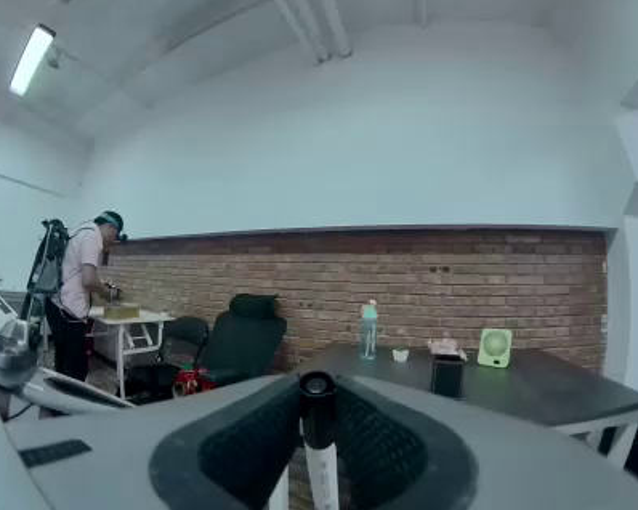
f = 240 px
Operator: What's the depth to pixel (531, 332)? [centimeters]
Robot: roughly 104.2 cm
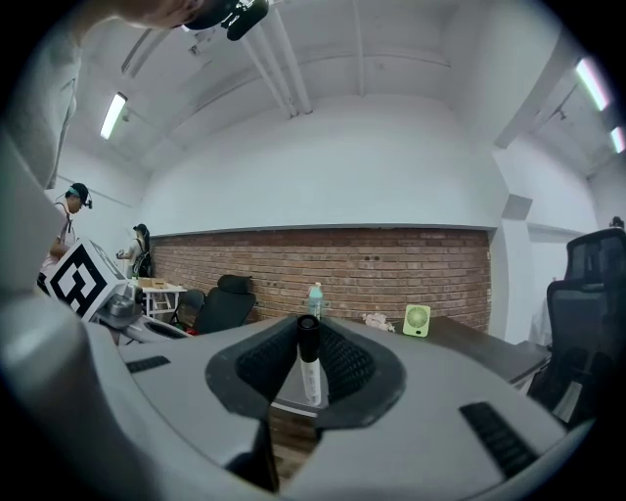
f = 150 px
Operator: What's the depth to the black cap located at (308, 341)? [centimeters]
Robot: roughly 10.2 cm
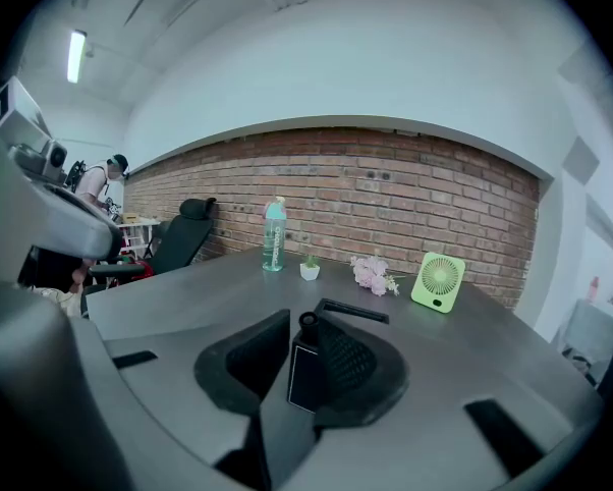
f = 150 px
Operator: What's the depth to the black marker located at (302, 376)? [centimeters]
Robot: roughly 12.8 cm
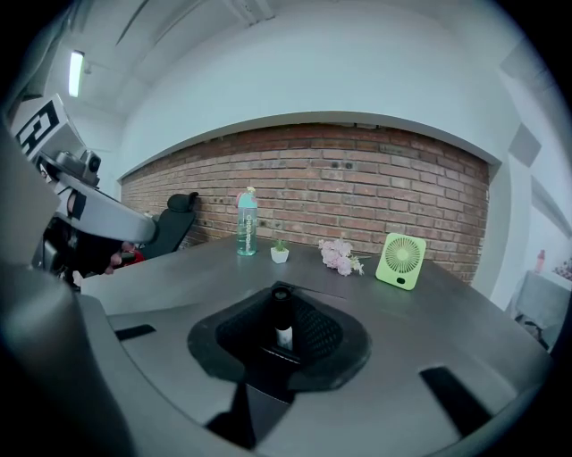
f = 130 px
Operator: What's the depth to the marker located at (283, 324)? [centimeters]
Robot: roughly 10.5 cm
